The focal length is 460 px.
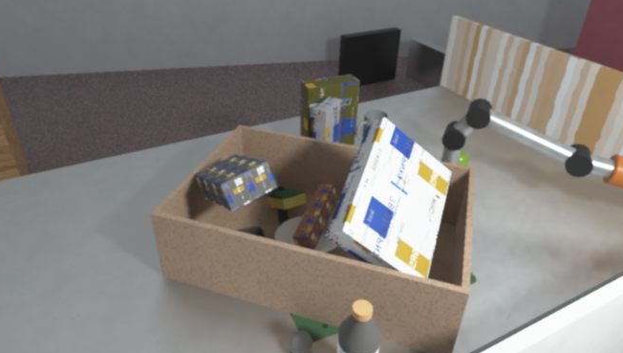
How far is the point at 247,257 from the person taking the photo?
88.0 centimetres

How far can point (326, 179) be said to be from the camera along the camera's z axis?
120.9 centimetres

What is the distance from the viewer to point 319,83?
1.345 m

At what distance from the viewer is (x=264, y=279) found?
898 mm

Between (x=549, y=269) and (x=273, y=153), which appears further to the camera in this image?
(x=273, y=153)

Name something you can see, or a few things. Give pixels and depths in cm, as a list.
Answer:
- box (236, 181): 89.3 cm
- sponge (287, 199): 111.9 cm
- ball (300, 342): 82.5 cm

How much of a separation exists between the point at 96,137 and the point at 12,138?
54.8 cm

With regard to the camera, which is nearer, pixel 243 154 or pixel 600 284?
pixel 600 284

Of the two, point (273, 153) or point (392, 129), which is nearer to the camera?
point (392, 129)

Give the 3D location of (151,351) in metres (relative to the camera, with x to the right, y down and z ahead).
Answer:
(-0.290, 0.316, 0.846)

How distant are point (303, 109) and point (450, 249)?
23.24 inches

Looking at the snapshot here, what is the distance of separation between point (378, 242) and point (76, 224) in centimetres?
76.7

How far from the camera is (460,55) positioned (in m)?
1.787

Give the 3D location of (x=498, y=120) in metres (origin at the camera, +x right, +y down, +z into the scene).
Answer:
(0.457, -0.139, 1.136)

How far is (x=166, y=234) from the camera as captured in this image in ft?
3.019

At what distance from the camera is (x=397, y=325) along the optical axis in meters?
0.846

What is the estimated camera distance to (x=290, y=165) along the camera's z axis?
4.011ft

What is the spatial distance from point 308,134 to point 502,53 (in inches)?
30.40
